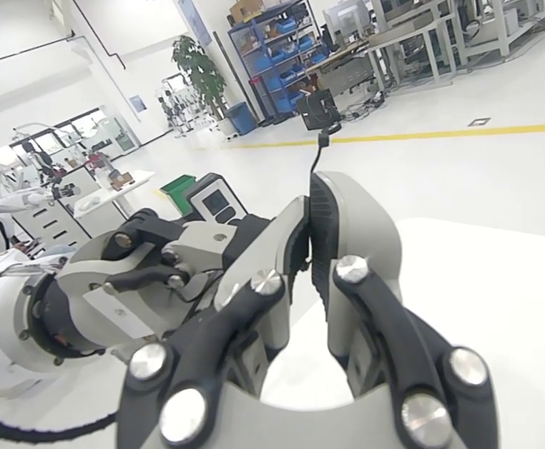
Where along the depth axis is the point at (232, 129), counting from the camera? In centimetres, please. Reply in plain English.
From the lens, the point at (232, 129) is about 509 centimetres away.
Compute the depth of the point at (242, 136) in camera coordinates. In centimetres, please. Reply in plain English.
The estimated depth of the point at (242, 136) from the camera is 494 centimetres.
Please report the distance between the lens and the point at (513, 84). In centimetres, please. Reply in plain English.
Relative to the camera, the point at (513, 84) sits at a depth of 229 centimetres.
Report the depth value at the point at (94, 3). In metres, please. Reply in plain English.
Looking through the camera, the point at (94, 3) is about 5.56 metres away.
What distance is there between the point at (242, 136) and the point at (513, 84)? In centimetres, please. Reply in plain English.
The segment joining the point at (242, 136) and the point at (513, 84) has a length of 359 centimetres.
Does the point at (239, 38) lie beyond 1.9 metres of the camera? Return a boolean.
True
